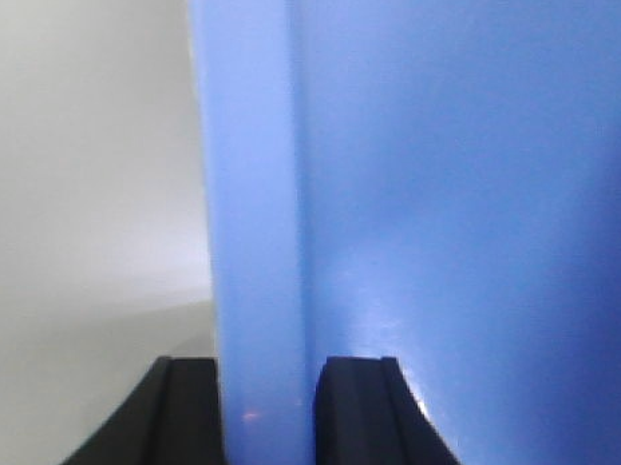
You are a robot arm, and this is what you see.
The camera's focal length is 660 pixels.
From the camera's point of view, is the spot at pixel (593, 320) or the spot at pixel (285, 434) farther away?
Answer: The spot at pixel (593, 320).
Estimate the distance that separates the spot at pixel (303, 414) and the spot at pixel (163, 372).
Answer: 0.9 inches.
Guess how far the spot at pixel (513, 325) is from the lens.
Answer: 6.3 inches.
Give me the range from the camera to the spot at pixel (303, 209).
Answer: 5.9 inches.
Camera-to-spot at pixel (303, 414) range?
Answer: 3.6 inches.
